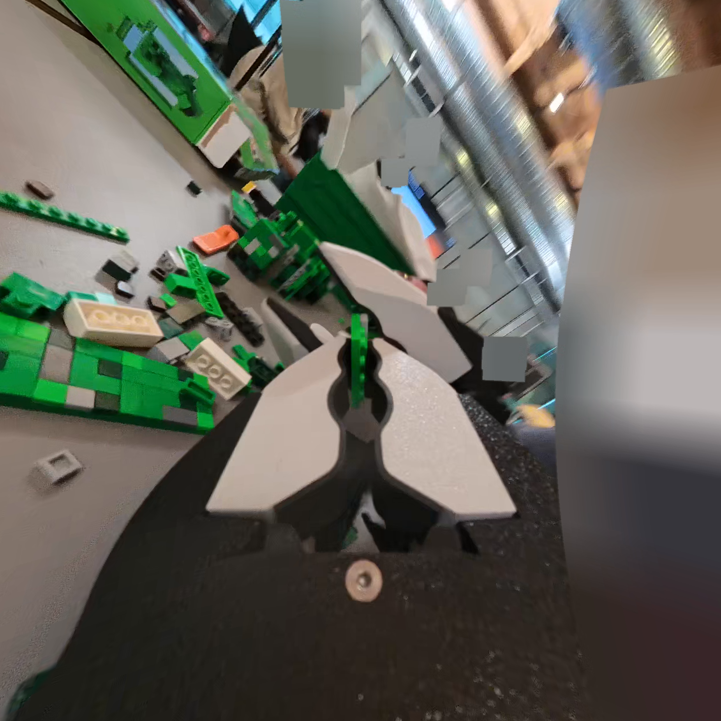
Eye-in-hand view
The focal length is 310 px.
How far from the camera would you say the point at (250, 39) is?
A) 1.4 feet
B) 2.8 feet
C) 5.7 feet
C
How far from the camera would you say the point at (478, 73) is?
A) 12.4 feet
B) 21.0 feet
A
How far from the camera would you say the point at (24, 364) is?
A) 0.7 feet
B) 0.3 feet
B
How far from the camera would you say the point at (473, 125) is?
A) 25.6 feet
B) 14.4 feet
B
